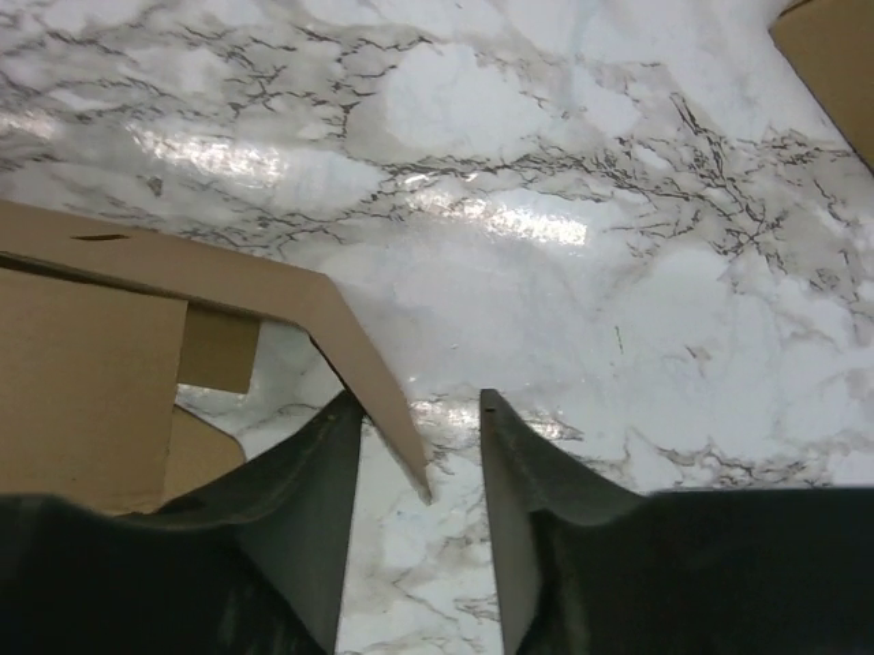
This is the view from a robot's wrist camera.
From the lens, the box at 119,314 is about 11 centimetres away.
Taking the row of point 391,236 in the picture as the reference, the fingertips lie below it.
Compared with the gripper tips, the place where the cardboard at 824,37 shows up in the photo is higher.
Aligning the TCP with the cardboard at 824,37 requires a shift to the right.
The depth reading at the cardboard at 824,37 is 21 centimetres.
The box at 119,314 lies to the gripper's left.
